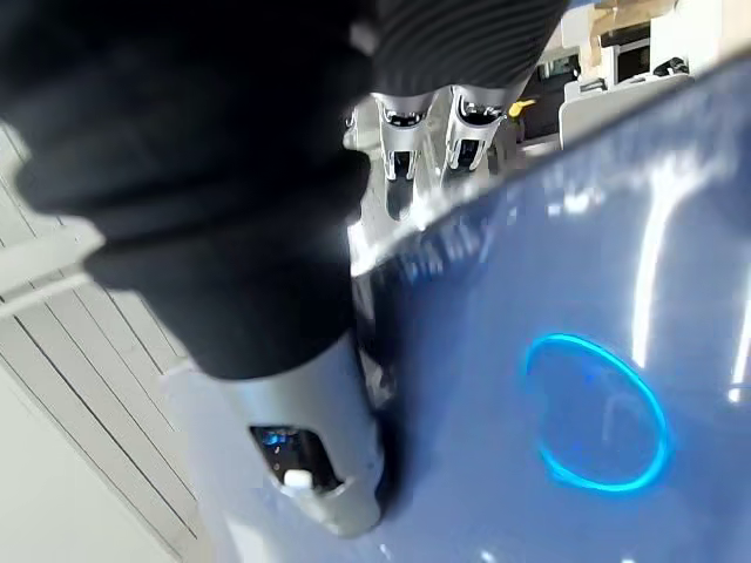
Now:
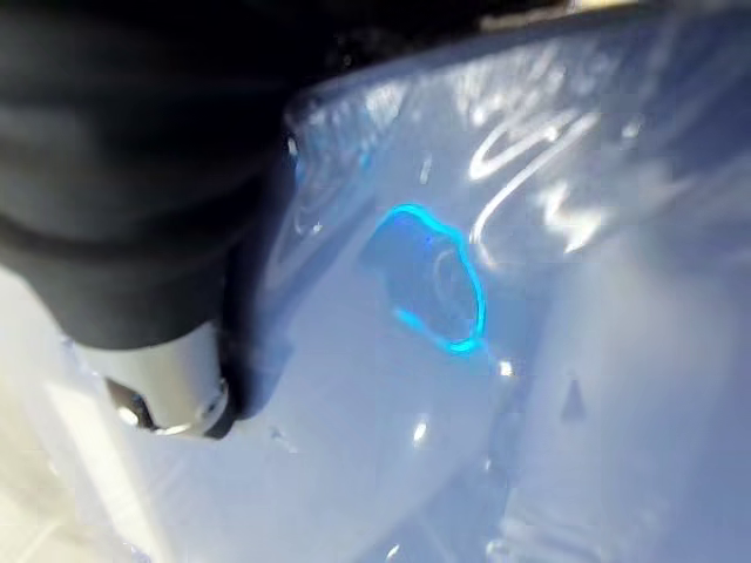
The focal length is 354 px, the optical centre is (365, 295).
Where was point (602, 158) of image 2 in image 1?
out of view
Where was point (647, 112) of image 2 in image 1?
out of view
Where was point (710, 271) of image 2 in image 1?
out of view
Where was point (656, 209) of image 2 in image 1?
out of view
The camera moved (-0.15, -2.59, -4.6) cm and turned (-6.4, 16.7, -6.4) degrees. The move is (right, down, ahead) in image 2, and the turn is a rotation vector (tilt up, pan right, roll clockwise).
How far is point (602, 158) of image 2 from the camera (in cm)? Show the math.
Same point in image 1: out of view, so can't triangulate
Depth by eye ≈ 12.4 cm
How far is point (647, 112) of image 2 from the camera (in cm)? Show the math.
Same point in image 1: out of view, so can't triangulate
Depth by eye ≈ 11.6 cm
